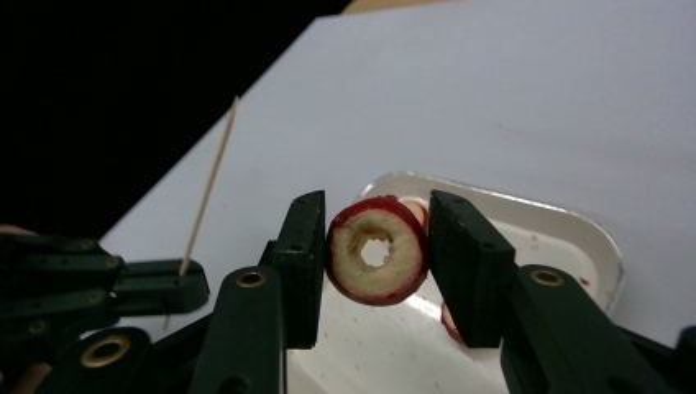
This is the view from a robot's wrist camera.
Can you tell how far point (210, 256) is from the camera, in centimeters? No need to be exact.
32 cm

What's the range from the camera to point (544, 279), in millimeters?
68 mm

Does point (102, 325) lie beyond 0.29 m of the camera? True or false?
false

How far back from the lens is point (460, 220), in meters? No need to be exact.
0.08 m

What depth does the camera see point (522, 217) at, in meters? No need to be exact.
0.19 m

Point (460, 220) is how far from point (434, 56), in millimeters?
302 mm

